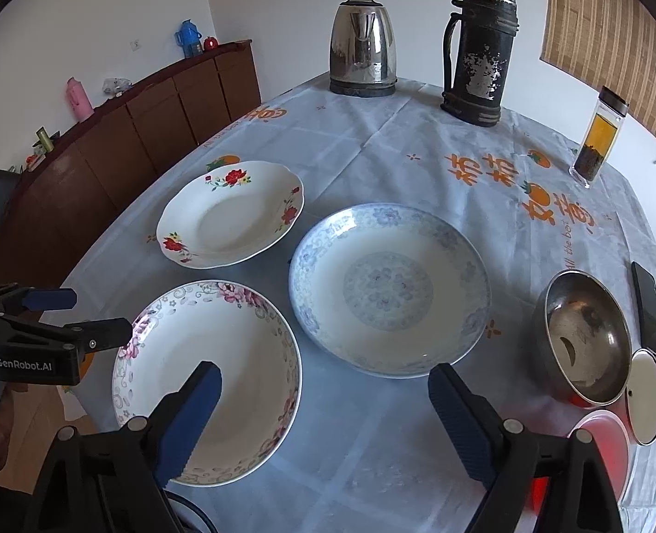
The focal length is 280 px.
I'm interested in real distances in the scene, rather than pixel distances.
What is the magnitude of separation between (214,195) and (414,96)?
20.54 inches

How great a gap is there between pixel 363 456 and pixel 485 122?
2.001 ft

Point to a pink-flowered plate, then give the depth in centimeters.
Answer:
[251,375], 21.5 centimeters

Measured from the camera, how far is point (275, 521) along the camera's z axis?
0.143m

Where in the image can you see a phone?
(648, 311)

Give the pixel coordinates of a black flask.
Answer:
(480,52)

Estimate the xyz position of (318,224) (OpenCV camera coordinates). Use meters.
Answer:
(-0.009, -0.040, 0.267)

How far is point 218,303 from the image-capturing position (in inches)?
9.57

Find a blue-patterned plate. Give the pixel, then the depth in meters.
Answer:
[390,287], 0.255 meters

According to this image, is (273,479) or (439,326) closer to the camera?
(273,479)

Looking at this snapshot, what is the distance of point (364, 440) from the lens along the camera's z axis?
18.1 cm

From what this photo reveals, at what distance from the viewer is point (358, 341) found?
22.4 centimetres

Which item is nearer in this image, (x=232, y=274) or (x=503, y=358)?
(x=503, y=358)

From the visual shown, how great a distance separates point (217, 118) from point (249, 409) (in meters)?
2.380

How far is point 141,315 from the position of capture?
21.8 centimetres

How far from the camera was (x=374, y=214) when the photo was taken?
283mm

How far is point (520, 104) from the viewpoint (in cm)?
122.8

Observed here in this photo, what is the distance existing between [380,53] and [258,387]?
660mm

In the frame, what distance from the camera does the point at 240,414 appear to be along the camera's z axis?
0.193 metres

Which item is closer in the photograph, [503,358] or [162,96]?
[503,358]

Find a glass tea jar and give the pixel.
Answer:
(600, 140)

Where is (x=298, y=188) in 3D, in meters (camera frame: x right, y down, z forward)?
(-0.033, -0.087, 0.309)

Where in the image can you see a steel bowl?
(584, 334)
